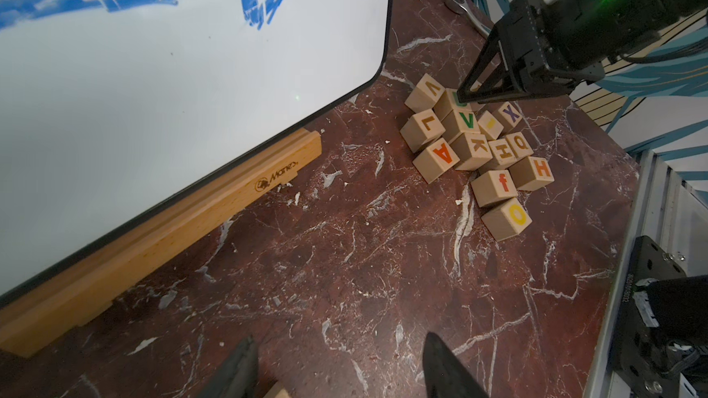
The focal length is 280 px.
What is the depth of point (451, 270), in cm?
27.2
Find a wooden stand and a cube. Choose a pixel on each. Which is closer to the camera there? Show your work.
Wooden stand: pixel (73, 298), depth ≈ 13.1 cm
Cube: pixel (508, 219), depth ≈ 28.3 cm
Comparison: 13.1 < 28.3
Closer to the camera: wooden stand
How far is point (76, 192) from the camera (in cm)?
13.1
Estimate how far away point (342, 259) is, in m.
0.242
